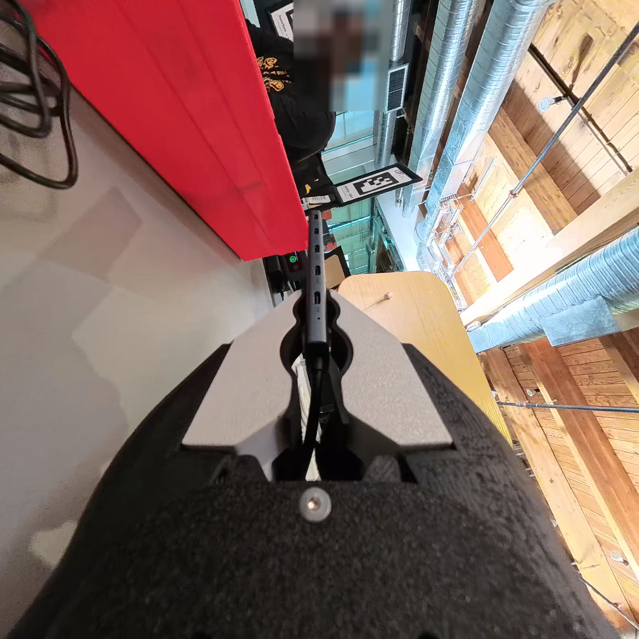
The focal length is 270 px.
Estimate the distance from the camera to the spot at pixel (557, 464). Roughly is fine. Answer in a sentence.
The spot at pixel (557, 464) appears at a camera distance of 169 inches.
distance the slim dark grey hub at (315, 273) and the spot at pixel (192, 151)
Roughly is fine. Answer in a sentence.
The 3D distance between the slim dark grey hub at (315, 273) and the spot at pixel (192, 151) comes to 6 inches.
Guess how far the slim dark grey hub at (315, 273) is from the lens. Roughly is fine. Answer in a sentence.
The slim dark grey hub at (315, 273) is at a depth of 5 inches.
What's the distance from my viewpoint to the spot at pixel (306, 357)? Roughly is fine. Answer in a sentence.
The distance from the camera to the spot at pixel (306, 357) is 4 inches.
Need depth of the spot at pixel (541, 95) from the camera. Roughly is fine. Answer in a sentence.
The spot at pixel (541, 95) lies at roughly 110 inches from the camera.
